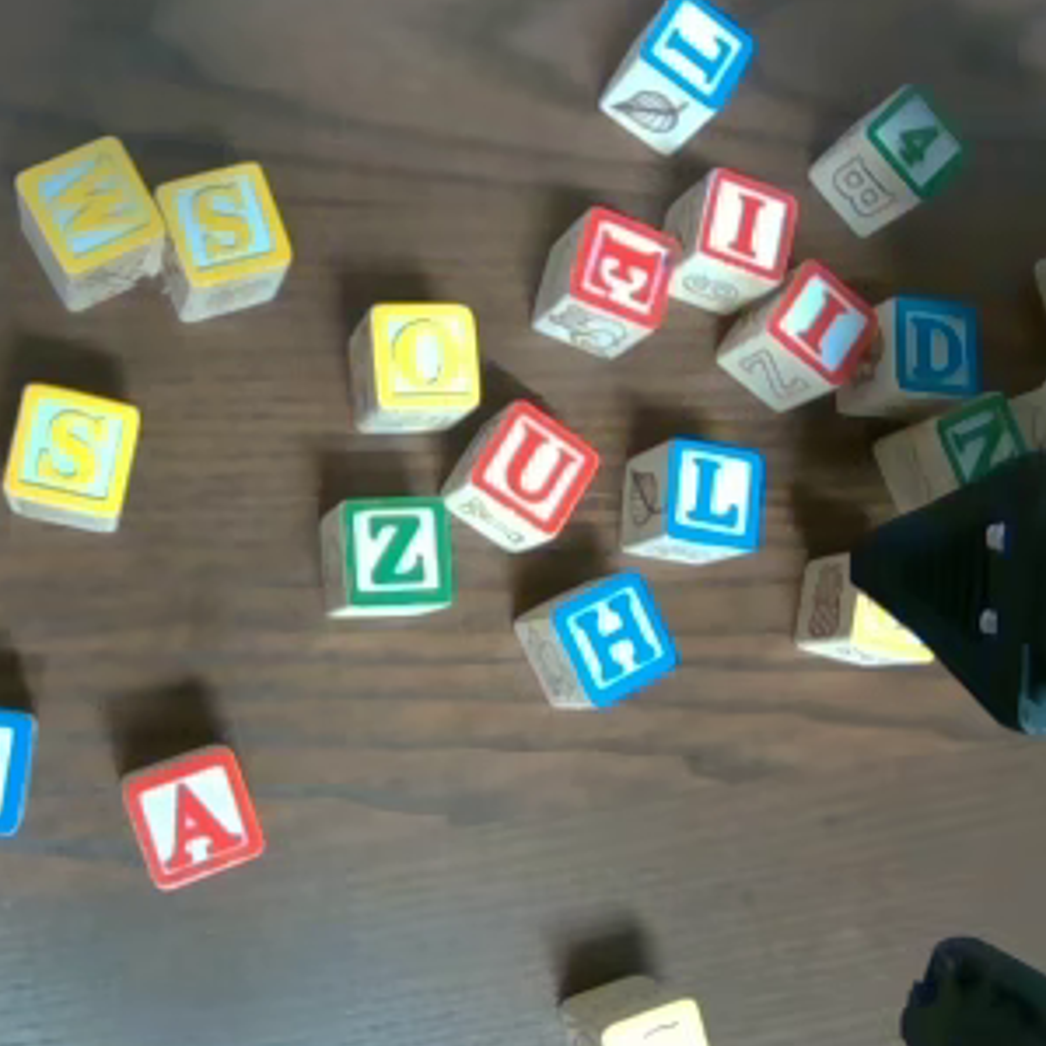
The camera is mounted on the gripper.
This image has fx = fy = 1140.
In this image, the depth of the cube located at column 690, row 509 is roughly 33 centimeters.
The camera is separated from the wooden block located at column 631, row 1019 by 31 centimeters.
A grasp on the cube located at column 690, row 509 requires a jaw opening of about 4 centimeters.
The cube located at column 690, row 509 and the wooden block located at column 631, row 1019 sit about 14 centimeters from each other.
